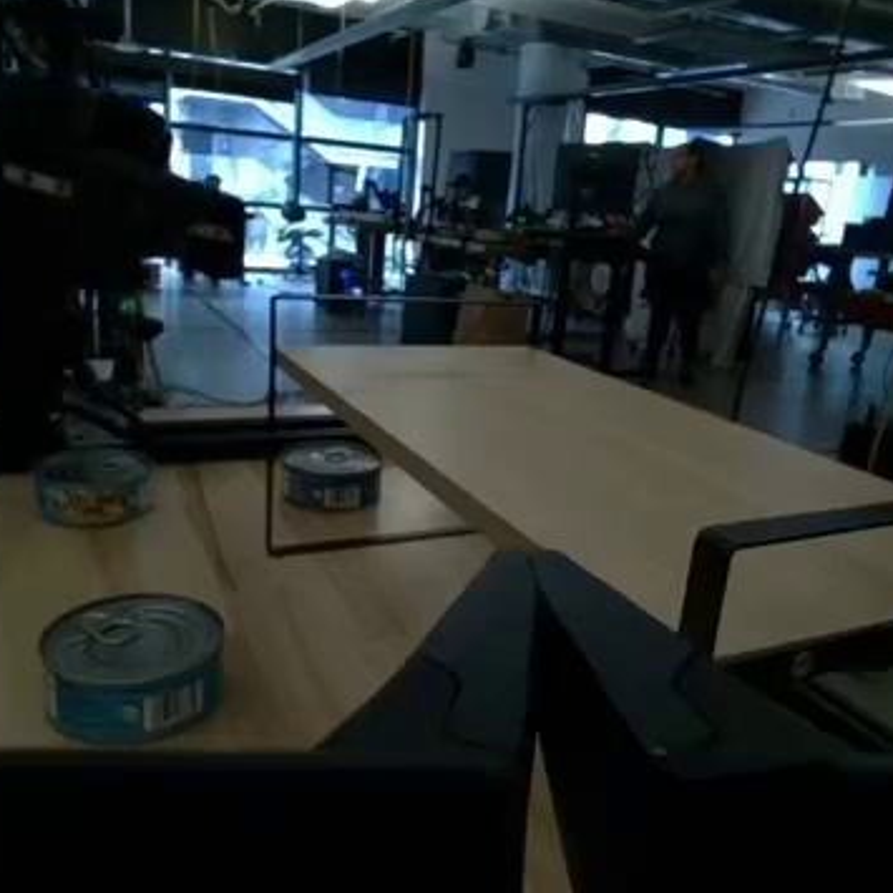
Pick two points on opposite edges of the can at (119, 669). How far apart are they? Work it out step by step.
True size ≈ 7.6 cm
Edge pixels: (46, 669), (220, 669)
Size in pixels = 220 − 46 = 174 px
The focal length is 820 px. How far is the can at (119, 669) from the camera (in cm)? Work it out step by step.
Depth = focal length × true size / size in pixels = 820 × 7.6 / 174 = 35.8 cm
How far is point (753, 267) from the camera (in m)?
3.09
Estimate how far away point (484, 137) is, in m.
4.14
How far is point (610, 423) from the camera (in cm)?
40.9
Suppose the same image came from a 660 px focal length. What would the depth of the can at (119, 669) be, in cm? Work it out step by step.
Depth = focal length × true size / size in pixels = 660 × 7.6 / 174 = 28.8 cm
